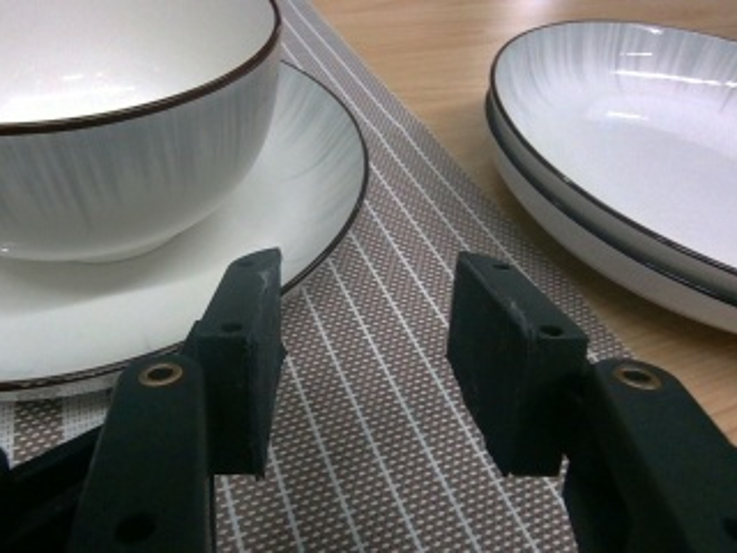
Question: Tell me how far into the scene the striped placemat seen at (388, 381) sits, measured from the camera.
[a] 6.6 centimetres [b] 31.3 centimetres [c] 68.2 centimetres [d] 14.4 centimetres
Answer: d

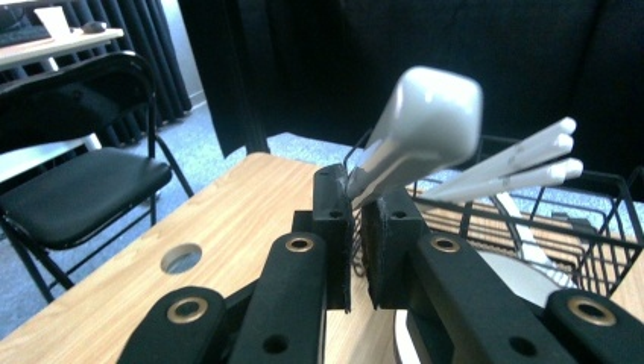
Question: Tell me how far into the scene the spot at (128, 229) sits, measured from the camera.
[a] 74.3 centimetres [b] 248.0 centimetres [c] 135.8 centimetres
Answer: c

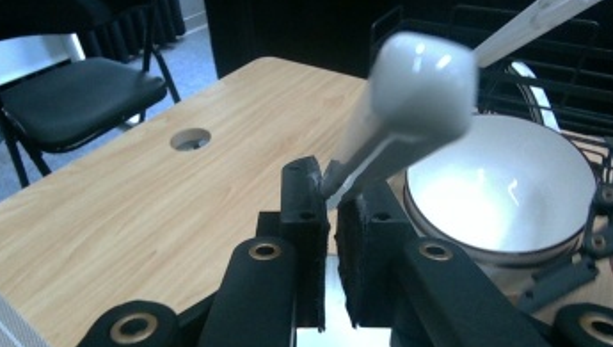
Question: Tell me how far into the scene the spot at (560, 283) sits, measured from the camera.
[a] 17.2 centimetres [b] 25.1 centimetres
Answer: a

